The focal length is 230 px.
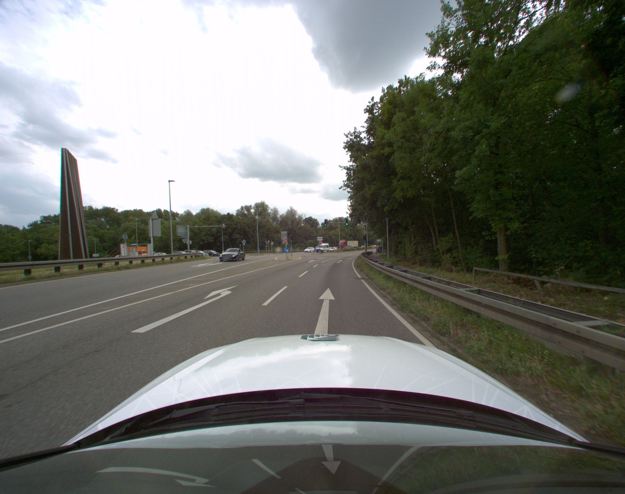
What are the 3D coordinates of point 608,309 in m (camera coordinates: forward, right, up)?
(4.28, 5.34, -1.15)

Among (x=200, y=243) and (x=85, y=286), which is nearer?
(x=85, y=286)

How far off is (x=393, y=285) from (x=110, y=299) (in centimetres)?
842

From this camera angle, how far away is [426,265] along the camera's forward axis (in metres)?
14.8

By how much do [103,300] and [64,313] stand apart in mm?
1317

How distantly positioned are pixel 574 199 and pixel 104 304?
15.3 metres

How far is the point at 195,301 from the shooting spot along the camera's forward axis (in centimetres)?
637

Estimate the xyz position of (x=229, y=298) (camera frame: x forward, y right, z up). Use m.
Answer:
(6.90, -2.58, -1.53)

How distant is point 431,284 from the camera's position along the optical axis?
555 centimetres

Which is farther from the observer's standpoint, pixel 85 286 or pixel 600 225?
pixel 85 286

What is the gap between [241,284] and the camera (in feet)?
30.6

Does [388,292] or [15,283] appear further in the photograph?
[15,283]

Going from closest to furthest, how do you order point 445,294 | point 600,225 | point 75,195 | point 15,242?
point 445,294 < point 600,225 < point 75,195 < point 15,242

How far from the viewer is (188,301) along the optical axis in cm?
652

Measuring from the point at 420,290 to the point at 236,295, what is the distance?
5.39 meters

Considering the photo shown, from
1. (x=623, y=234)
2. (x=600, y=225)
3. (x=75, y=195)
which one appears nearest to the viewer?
(x=623, y=234)

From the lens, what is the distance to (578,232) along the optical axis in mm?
7573

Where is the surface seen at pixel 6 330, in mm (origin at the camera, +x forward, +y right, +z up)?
(4129, -5473, -1471)

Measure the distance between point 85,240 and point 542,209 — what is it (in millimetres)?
42408

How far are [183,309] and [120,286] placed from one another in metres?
5.46

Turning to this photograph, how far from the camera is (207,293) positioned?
7.53 m

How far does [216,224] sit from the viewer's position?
244 ft

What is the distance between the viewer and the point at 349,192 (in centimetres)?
1721
